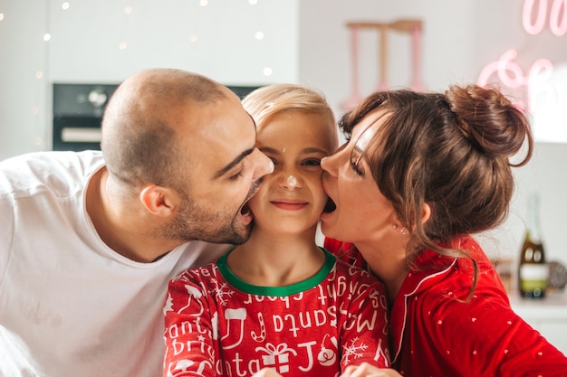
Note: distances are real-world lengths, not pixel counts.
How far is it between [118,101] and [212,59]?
199 centimetres

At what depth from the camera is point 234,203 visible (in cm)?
124

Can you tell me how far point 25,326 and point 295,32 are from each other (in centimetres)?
214

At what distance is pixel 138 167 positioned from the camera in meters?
1.22

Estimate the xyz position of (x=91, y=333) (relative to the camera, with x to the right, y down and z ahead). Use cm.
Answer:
(-36, 27, 134)

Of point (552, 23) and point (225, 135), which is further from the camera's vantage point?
point (552, 23)

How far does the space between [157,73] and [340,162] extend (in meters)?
0.35

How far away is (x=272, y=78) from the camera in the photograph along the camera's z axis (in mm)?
3191

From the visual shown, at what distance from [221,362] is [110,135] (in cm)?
43

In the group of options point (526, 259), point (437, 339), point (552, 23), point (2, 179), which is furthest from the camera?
point (552, 23)

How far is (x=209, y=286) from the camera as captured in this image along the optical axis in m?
1.22

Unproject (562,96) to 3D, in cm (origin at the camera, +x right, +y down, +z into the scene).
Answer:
(132, -44, 342)

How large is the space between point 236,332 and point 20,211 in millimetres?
476

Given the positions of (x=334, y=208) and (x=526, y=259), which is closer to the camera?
(x=334, y=208)

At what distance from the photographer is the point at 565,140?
11.0 feet

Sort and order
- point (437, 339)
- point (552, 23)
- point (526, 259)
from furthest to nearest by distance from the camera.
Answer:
point (552, 23) → point (526, 259) → point (437, 339)

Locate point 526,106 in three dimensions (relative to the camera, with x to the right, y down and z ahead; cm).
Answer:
(115, -39, 341)

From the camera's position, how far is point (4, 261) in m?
1.30

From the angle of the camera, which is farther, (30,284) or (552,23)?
(552,23)

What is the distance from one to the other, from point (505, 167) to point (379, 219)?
237mm

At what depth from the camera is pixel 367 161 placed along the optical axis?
125 centimetres

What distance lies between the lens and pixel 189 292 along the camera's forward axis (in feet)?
3.92

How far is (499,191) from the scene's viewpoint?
1.25m
